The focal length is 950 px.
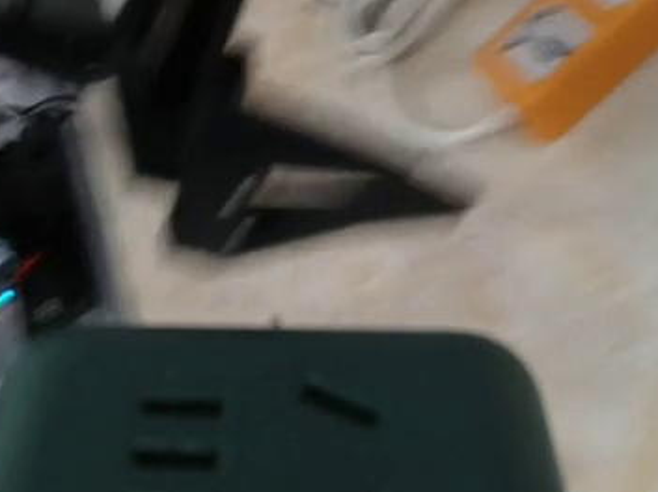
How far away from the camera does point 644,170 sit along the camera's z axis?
40.7 cm

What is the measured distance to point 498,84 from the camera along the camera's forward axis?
433 millimetres

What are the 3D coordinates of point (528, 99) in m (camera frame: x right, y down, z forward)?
(0.089, -0.065, 0.419)

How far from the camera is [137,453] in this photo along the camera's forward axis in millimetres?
81

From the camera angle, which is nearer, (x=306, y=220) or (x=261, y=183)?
(x=261, y=183)

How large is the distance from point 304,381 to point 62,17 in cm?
20.2

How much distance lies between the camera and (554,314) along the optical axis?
0.405 m

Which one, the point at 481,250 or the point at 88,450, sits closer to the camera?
the point at 88,450

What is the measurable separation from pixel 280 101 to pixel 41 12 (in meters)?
0.308

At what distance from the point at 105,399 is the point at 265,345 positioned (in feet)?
0.055

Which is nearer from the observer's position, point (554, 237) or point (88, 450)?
point (88, 450)

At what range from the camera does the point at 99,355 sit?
0.301 feet

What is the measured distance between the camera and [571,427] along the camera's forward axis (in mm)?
380

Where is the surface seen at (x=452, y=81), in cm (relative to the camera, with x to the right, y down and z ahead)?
(6.4, -8.5, 49.1)

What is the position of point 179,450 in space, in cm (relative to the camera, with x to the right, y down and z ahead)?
(-1.3, 1.8, 8.1)

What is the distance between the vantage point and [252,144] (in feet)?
0.772

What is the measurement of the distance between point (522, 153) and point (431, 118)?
6.1 cm

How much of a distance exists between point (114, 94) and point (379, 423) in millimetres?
182

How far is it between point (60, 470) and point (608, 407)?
1.078 ft

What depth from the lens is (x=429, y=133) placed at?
18.98 inches

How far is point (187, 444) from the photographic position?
8.2cm

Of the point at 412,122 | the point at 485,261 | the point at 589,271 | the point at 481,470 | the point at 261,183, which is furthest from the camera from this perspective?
the point at 412,122

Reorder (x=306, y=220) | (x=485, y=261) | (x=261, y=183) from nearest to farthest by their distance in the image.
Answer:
(x=261, y=183) < (x=306, y=220) < (x=485, y=261)
